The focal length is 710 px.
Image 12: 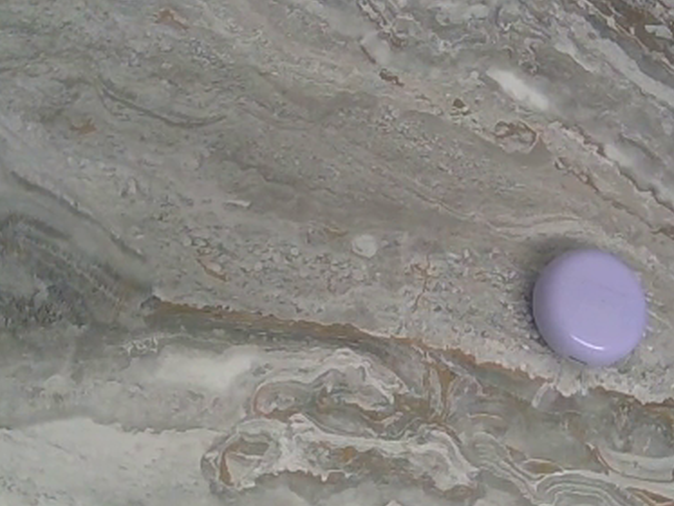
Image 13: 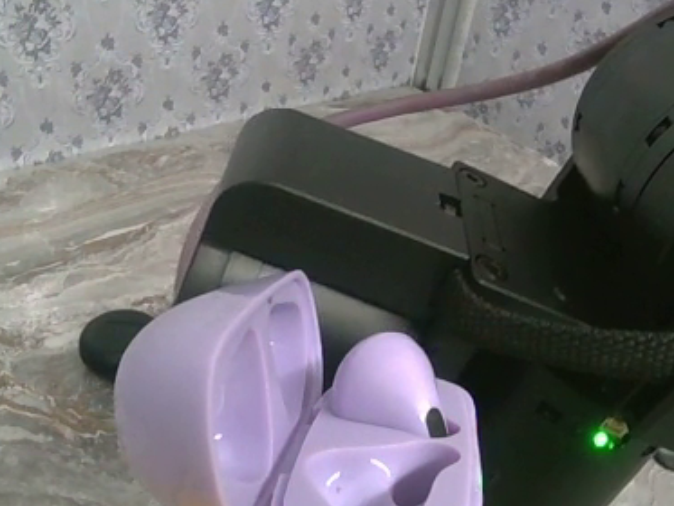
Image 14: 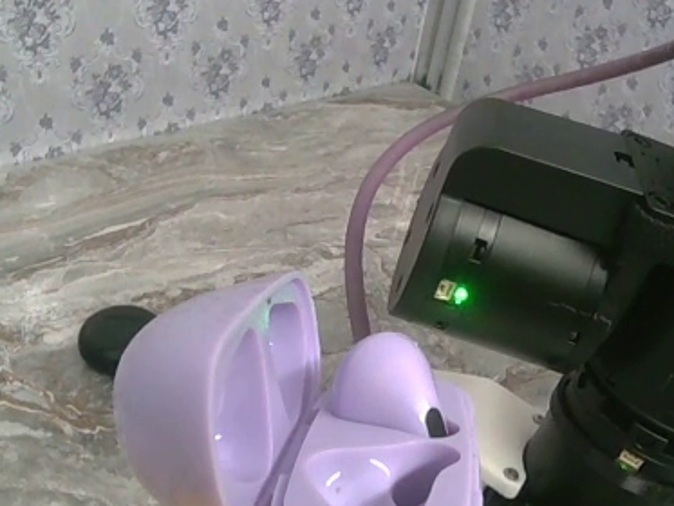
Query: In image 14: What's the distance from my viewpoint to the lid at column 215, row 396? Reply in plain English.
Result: I'd say 0.066 metres.
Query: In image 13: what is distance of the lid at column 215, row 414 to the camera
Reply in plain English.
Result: 0.063 metres, roughly.
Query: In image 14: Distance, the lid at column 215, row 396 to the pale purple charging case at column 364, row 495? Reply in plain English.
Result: They're about 0.021 metres apart.
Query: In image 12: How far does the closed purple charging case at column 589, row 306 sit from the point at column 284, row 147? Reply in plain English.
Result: That's roughly 0.142 metres.
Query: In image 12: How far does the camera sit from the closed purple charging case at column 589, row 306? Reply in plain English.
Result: 0.284 metres or so.
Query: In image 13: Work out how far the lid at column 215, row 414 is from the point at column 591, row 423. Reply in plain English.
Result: Somewhere around 0.115 metres.
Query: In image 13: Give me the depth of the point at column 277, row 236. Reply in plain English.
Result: It's about 0.141 metres away.
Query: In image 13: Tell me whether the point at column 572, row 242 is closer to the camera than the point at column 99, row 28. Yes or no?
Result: Yes
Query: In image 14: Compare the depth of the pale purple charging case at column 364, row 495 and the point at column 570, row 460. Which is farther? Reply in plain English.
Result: The more distant is the point at column 570, row 460.
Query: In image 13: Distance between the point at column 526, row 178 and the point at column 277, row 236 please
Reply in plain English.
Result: About 0.603 metres.
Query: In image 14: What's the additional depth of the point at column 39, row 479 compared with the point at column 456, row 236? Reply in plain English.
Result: Around 0.147 metres deeper.
